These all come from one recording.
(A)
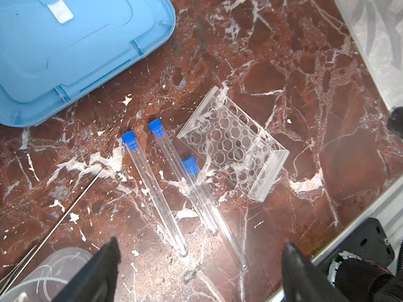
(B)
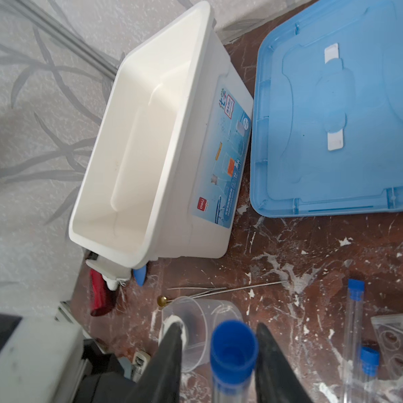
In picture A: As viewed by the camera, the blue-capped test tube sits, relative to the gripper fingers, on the left.
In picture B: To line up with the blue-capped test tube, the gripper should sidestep right.
